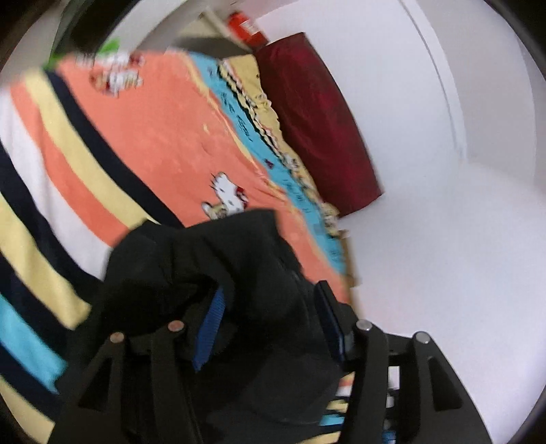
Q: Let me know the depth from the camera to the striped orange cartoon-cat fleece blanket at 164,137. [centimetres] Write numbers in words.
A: Thirty-seven centimetres.
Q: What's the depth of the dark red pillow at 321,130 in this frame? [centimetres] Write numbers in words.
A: One hundred twenty-nine centimetres.
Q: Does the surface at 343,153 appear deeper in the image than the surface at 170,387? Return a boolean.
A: True
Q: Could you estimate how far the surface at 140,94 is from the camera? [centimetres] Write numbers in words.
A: Thirty-three centimetres.
